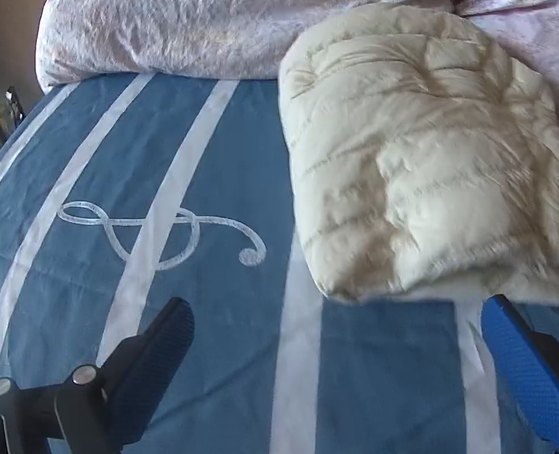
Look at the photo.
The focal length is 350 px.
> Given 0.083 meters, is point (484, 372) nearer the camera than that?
no
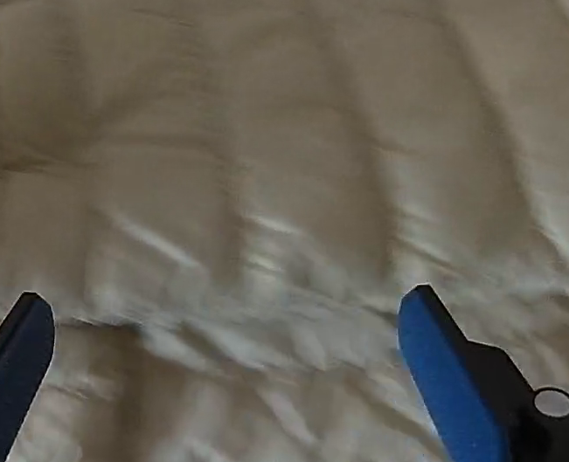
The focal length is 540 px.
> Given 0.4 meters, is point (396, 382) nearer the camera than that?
yes
